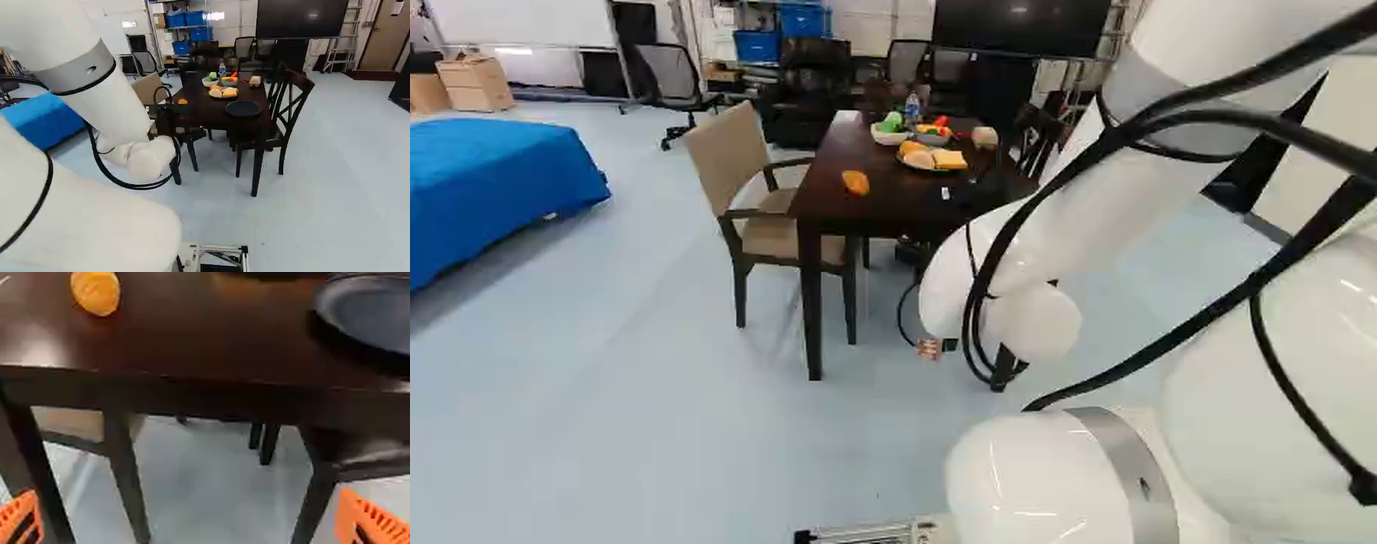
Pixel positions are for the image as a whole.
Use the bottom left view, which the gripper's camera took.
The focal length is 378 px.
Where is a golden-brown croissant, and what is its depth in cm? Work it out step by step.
Position in the image: (95, 290)
Opposite edges: (70, 290), (119, 290)
Apparent span = 119 - 70 = 49 px
Actual span ≈ 6.8 cm
Depth = focal length × actual span / apparent span = 378 × 6.8 / 49 = 52.5 cm
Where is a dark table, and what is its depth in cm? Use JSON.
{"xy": [192, 347], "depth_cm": 45.8}
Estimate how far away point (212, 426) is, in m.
1.396
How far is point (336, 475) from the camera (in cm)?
73.2
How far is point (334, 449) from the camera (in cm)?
72.9
